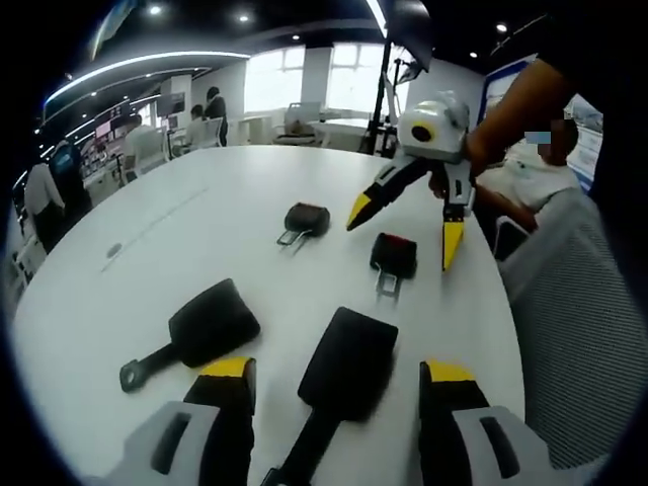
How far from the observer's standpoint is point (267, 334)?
0.585ft

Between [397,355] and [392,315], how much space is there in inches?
1.75

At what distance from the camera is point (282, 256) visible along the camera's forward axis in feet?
0.855

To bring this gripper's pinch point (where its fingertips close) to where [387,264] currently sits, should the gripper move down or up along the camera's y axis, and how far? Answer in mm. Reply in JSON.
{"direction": "up", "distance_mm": 56}

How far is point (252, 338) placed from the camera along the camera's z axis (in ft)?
0.562

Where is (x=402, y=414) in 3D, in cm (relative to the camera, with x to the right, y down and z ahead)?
(5.4, 11.6, 12.9)

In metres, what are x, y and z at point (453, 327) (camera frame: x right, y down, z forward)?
(0.126, 0.067, 0.192)

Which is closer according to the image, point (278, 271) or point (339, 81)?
point (278, 271)

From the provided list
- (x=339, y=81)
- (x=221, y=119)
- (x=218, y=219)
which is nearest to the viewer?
(x=218, y=219)

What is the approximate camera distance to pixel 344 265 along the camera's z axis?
0.255 meters

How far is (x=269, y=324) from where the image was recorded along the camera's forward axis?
18.7 centimetres

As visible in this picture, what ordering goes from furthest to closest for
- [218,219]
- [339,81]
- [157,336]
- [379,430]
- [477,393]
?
[339,81], [218,219], [157,336], [379,430], [477,393]

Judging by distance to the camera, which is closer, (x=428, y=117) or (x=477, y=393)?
(x=477, y=393)

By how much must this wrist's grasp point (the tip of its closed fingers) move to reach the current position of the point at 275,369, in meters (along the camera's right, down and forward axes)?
(-0.049, 0.027, 0.039)

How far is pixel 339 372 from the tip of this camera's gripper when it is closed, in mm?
20

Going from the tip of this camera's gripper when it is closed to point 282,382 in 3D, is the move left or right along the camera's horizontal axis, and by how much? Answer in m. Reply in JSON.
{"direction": "left", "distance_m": 0.042}

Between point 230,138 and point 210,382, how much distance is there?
4.884 meters

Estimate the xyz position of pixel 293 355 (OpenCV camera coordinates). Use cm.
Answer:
(-3.3, 7.7, 16.6)

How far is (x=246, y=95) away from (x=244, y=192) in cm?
567.9

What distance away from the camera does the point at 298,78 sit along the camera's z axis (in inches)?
138.00

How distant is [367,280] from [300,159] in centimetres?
54.3

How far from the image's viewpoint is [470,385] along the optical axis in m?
0.074

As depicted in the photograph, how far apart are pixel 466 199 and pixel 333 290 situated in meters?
0.174

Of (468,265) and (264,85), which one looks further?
(264,85)

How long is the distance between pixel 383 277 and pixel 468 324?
113 millimetres

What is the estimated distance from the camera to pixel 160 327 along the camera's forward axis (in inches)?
6.42

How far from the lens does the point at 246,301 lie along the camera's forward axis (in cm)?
20.5
